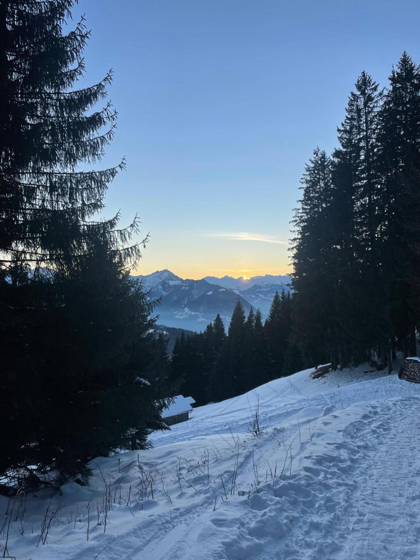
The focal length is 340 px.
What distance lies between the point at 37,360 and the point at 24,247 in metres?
2.12

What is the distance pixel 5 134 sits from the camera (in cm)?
651

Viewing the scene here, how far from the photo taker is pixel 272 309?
182 ft

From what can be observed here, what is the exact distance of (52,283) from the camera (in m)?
6.68

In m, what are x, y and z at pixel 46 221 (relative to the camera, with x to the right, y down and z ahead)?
(-3.08, -1.09, 6.50)

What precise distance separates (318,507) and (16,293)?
5686 millimetres

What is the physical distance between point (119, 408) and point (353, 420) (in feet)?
17.8

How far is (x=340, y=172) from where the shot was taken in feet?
79.1

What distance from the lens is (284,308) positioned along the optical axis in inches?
1972

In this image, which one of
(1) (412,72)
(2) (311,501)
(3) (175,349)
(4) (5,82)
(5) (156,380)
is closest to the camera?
(2) (311,501)

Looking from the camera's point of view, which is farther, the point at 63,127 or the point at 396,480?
the point at 63,127

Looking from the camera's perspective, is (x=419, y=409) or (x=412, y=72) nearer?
(x=419, y=409)

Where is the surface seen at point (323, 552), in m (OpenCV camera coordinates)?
(1.09, 2.60, 3.28)

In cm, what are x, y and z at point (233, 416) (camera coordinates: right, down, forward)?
(122, 713, 1794)

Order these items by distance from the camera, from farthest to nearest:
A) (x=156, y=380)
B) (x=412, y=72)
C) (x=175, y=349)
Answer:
(x=175, y=349), (x=412, y=72), (x=156, y=380)

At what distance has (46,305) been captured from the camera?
21.8 feet

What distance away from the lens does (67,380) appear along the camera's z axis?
6783 millimetres

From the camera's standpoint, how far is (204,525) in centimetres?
363

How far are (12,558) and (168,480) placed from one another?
3632mm

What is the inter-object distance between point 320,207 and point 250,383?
28.5m

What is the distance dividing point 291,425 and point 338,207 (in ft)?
63.3

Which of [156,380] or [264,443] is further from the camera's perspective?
[156,380]

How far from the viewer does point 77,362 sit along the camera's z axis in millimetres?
6544
